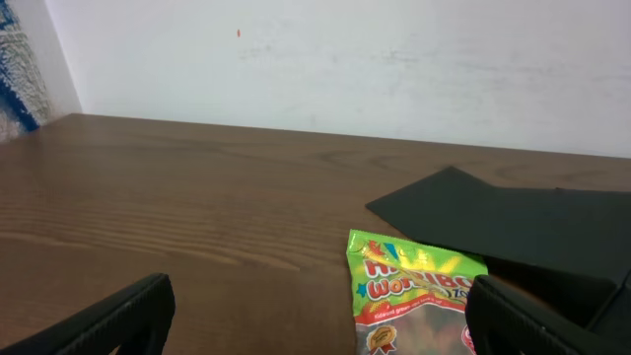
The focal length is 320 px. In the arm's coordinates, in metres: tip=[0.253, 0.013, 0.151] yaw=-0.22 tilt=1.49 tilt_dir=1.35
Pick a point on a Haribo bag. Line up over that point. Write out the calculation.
Haribo bag: at (412, 276)
Going straight down, the gripper lands: below the picture
Gap right in the picture ≈ 0.090 m
Gap up in the picture ≈ 0.132 m
Picture right, in the arm's axes = (cos(yaw), sin(yaw)) = (cos(-0.22), sin(-0.22)) = (0.976, -0.218)
Picture up, in the arm's axes = (-sin(yaw), cos(yaw)) = (0.218, 0.976)
Move = gap right × picture right + gap up × picture up = 0.090 × (0.976, -0.218) + 0.132 × (0.218, 0.976) = (0.117, 0.109) m
Target = tip + move = (0.253, 0.013) + (0.117, 0.109) = (0.370, 0.122) m
Distance to move = √(0.117² + 0.109²) = 0.160 m
Lined up to begin with (within 0.02 m)? 0.160 ≥ 0.02, so no
